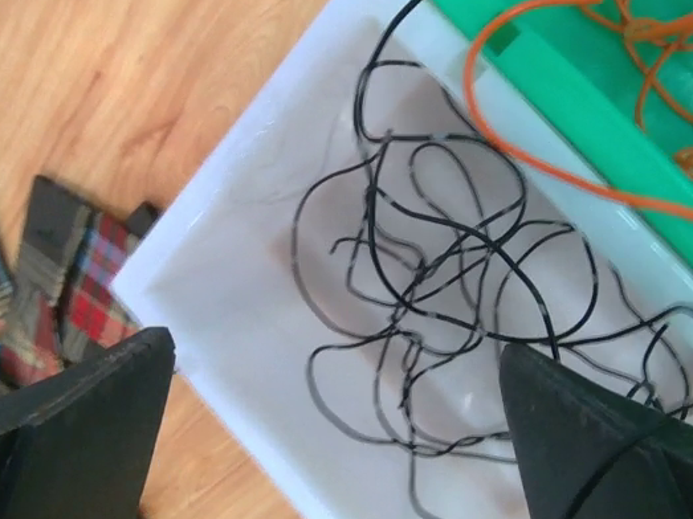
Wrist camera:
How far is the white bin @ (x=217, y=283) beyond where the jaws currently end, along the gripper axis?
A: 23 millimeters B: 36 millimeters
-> B: 36 millimeters
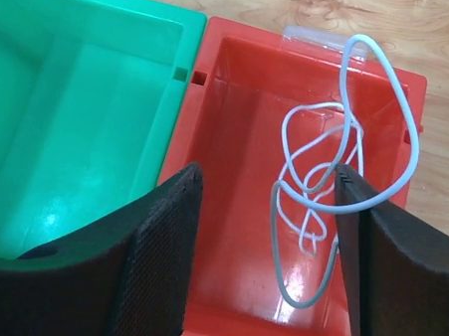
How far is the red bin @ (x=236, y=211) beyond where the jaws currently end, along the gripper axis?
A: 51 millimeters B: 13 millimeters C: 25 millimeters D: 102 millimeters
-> A: 51 millimeters
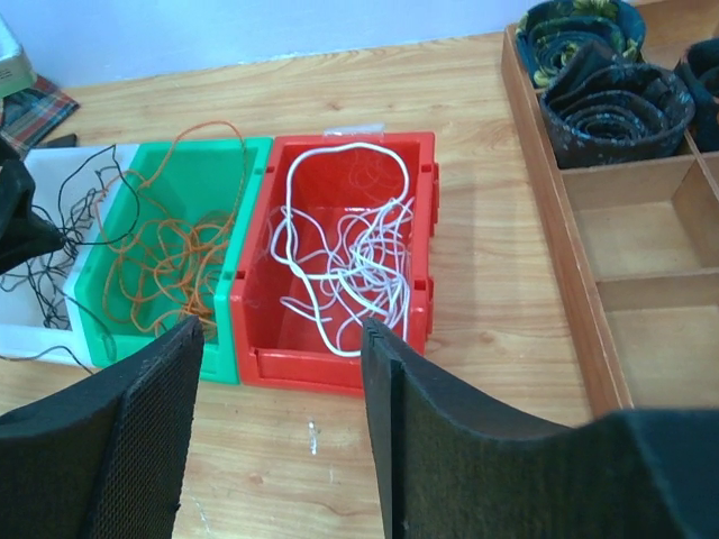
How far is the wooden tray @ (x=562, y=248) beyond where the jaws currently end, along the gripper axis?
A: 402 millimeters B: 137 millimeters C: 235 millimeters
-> B: 137 millimeters
